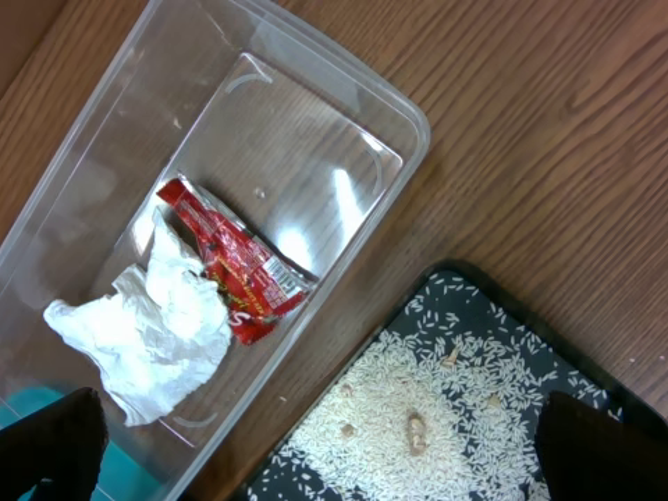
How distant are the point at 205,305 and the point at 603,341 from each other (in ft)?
0.929

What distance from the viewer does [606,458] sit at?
0.243 ft

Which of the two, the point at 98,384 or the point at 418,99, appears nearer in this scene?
the point at 418,99

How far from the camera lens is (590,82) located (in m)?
0.315

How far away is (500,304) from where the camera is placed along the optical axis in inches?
12.79

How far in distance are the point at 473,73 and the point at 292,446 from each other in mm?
312

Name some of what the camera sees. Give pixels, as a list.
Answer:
- clear rectangular plastic tub [281,153]

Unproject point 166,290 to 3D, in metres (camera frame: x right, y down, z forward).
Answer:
(-0.128, 0.030, 0.341)

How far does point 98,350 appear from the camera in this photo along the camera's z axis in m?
0.344

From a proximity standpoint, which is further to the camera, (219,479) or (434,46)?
(219,479)

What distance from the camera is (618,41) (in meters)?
0.312

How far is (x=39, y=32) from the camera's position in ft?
1.243

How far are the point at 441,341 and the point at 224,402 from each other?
17.9 cm

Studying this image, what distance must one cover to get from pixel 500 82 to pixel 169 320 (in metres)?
0.301

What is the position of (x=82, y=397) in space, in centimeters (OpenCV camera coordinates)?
(-4.9, 2.9, 8.6)

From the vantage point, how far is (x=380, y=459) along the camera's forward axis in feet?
1.118

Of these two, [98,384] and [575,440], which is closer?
[575,440]

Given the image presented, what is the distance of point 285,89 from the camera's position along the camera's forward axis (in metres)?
0.348
